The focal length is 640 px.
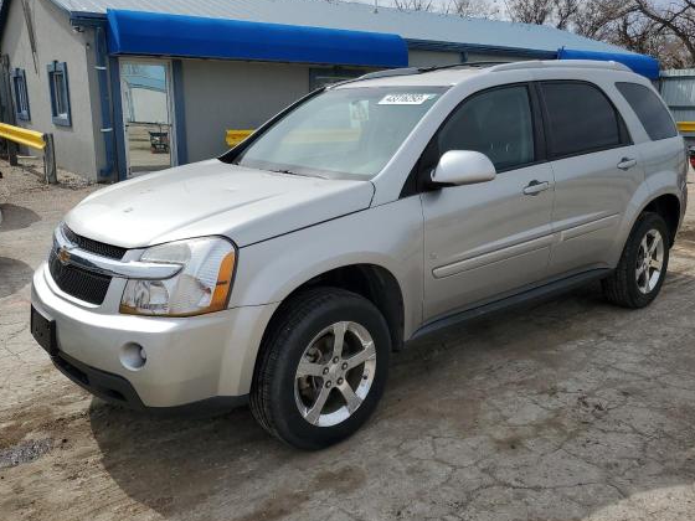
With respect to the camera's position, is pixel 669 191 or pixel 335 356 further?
pixel 669 191

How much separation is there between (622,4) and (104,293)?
43.5m

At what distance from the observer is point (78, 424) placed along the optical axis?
11.3ft

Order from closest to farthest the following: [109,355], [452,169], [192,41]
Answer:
1. [109,355]
2. [452,169]
3. [192,41]

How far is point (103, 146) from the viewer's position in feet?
40.3

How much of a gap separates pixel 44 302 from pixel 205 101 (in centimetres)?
1100

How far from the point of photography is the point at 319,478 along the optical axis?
9.64ft

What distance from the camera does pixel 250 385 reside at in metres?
2.84

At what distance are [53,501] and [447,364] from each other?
2.38m

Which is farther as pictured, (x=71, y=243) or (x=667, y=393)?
(x=667, y=393)

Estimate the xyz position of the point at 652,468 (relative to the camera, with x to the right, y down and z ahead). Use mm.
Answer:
(1411, 963, 2972)

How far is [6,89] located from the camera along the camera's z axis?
18629 millimetres

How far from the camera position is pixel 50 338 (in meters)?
2.99

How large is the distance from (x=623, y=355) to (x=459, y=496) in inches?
79.9

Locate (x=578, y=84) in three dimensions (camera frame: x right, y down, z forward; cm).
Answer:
(160, -122, 445)

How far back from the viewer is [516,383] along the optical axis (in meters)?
3.85

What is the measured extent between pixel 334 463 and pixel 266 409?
0.46 meters

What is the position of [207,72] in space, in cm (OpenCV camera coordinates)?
(-288, -388, 1326)

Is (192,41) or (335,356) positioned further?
(192,41)

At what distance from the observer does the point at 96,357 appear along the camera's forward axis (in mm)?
2764

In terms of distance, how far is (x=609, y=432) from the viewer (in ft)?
10.8

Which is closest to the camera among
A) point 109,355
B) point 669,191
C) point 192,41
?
point 109,355

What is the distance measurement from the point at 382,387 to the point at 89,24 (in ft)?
35.3
